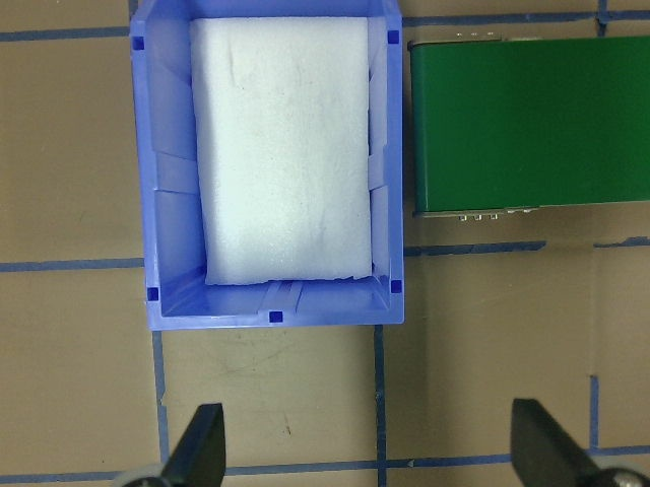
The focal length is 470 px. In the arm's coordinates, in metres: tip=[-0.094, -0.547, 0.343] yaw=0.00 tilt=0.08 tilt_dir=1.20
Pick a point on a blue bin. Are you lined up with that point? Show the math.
Blue bin: pixel (181, 303)
Going straight down, the gripper lands at: (337, 303)
Offset right in the picture ≈ -0.133 m
Offset up in the picture ≈ 0.000 m
Picture right, in the arm's axes = (cos(yaw), sin(yaw)) = (cos(0.00), sin(0.00)) = (1.000, 0.000)
Picture up, in the arm's axes = (-sin(yaw), cos(yaw)) = (0.000, 1.000)
Move = offset right × picture right + offset up × picture up = -0.133 × (1.000, 0.000) + 0.000 × (0.000, 1.000) = (-0.133, 0.000) m
Target = tip + move = (-0.094, -0.547) + (-0.133, 0.000) = (-0.227, -0.547) m
Distance to move = √((-0.133)² + 0.000²) = 0.133 m
Lined up (within 0.02 m)? 0.133 ≥ 0.02, so no
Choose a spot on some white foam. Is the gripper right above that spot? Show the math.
White foam: pixel (280, 83)
Going straight down, the gripper lands at: (337, 303)
Offset right in the picture ≈ -0.048 m
Offset up in the picture ≈ 0.203 m
Picture right, in the arm's axes = (cos(yaw), sin(yaw)) = (cos(0.00), sin(0.00)) = (1.000, 0.000)
Picture up, in the arm's axes = (-sin(yaw), cos(yaw)) = (0.000, 1.000)
Move = offset right × picture right + offset up × picture up = -0.048 × (1.000, 0.000) + 0.203 × (0.000, 1.000) = (-0.048, 0.203) m
Target = tip + move = (-0.094, -0.547) + (-0.048, 0.203) = (-0.142, -0.344) m
Distance to move = √((-0.048)² + 0.203²) = 0.209 m
Lined up (within 0.02 m)? 0.209 ≥ 0.02, so no
